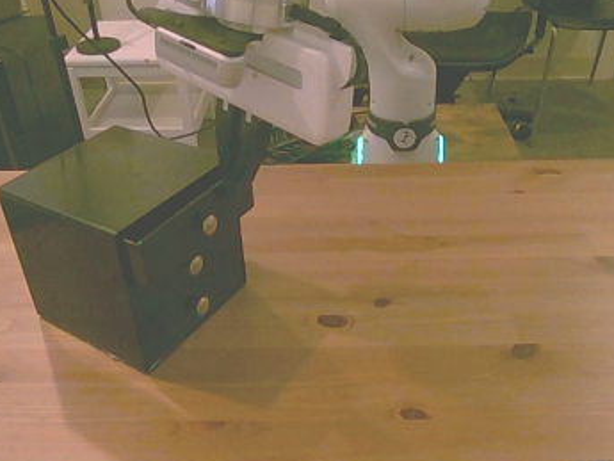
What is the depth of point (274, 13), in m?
0.520
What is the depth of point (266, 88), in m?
0.556
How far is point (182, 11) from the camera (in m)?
0.575
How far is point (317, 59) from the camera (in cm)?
51.3
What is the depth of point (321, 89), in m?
0.520
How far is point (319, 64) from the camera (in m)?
0.514
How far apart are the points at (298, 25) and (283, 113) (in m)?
0.068
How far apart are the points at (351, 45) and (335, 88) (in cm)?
3.3
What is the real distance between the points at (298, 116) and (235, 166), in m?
0.101
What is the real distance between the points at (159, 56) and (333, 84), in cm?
19.1
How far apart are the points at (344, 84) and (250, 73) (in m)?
0.084
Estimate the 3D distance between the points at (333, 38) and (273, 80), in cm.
6.2
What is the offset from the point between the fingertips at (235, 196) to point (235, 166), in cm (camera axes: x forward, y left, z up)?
-3.0, -0.3, 2.6
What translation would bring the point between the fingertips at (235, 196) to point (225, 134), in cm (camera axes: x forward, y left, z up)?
-3.6, 0.6, 5.4
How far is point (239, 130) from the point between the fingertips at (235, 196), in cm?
7.5
